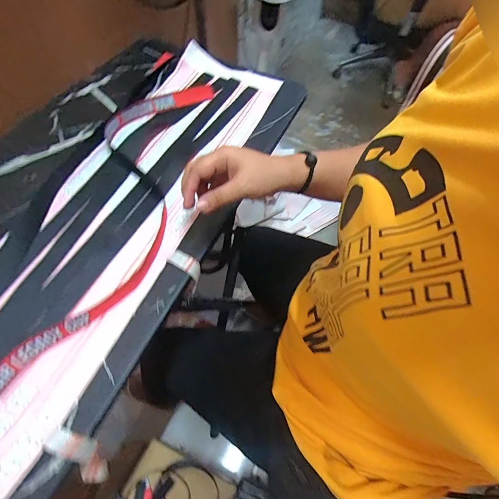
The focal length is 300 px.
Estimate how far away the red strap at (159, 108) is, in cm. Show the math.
Edge pixels: (104, 136), (207, 84)
Actual size ~ 20.9 cm
Size in the image = sqrt((207 - 104)**2 + (136 - 84)**2) = 115 px
Distance from the camera = focal length * actual size / size in the image = 300 * 20.9 / 115 = 54.5 cm
